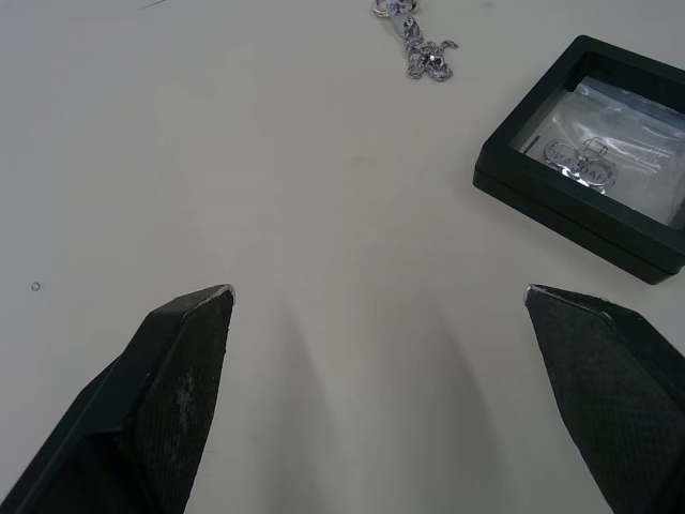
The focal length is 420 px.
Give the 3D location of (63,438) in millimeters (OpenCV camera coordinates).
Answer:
(-37, 24, 56)

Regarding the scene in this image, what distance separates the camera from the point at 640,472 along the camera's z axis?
0.06 m

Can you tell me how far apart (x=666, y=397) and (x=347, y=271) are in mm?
97

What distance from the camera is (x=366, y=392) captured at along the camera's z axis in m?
0.12

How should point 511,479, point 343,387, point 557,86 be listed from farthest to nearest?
point 557,86 > point 343,387 > point 511,479

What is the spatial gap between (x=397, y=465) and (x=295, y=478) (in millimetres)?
28

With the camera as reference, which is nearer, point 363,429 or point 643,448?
point 643,448

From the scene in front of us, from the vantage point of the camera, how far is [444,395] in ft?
0.40

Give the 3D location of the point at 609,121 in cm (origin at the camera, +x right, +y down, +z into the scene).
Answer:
(10.2, -5.2, 15.8)

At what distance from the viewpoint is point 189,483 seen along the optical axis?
72mm

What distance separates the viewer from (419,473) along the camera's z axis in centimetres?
11.3

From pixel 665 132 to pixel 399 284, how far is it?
0.11 metres

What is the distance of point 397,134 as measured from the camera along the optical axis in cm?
16.9

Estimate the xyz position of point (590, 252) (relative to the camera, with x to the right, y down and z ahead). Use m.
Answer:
(0.083, -0.002, 0.139)

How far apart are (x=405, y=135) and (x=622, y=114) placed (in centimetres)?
8.1

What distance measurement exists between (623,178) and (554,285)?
51 millimetres

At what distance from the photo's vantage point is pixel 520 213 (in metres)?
0.15

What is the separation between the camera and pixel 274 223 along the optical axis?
155mm

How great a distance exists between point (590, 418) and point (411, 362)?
57 millimetres

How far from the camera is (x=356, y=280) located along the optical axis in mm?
141

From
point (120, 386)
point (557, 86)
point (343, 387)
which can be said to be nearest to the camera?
point (120, 386)

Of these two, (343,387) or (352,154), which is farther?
(352,154)

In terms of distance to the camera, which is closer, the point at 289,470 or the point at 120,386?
the point at 120,386
